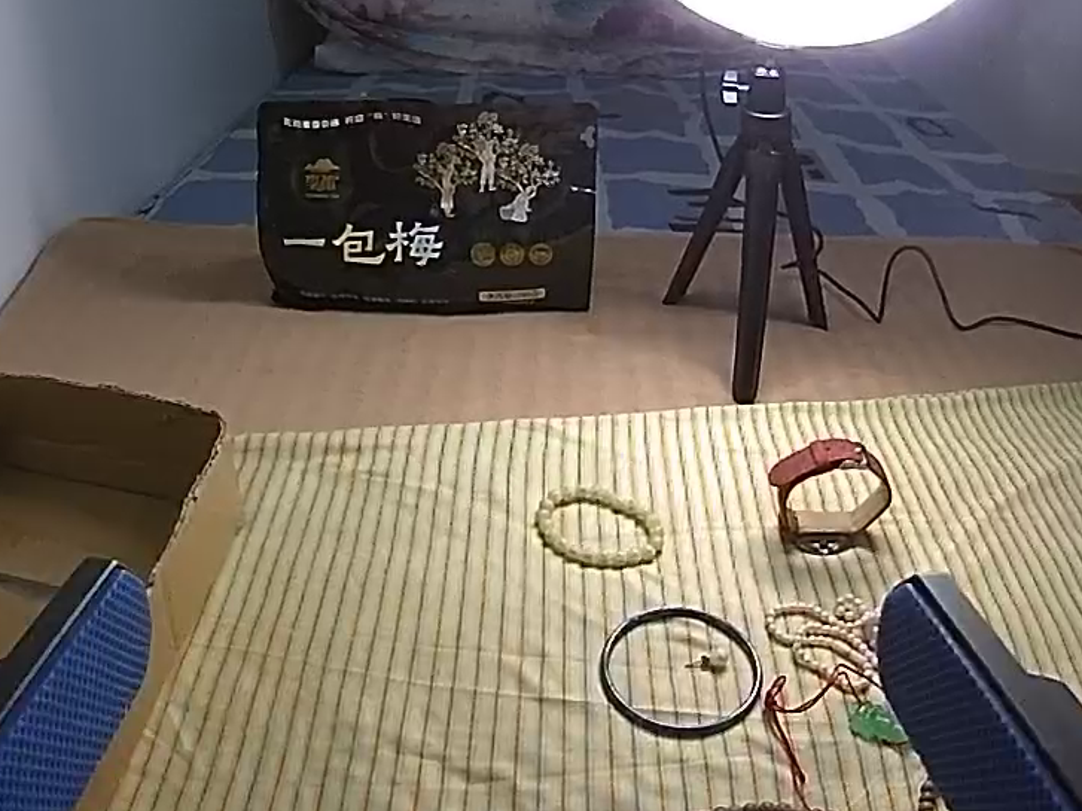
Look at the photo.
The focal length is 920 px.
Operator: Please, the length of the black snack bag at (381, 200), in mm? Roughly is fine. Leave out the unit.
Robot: 232
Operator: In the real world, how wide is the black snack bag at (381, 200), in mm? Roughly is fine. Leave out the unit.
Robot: 144
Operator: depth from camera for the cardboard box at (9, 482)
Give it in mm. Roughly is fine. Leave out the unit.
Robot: 442
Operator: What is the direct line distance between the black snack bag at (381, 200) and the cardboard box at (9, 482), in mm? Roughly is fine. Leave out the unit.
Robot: 308
